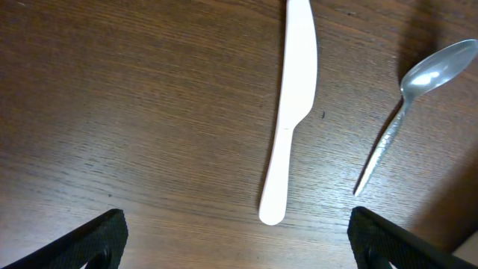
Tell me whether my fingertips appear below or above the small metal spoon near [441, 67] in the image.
below
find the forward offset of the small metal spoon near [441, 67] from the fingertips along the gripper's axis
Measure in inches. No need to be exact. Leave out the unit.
3
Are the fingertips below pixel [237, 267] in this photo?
no
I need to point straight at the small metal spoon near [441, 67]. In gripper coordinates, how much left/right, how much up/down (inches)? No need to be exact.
right 5; up 2
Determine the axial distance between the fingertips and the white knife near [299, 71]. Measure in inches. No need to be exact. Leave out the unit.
3
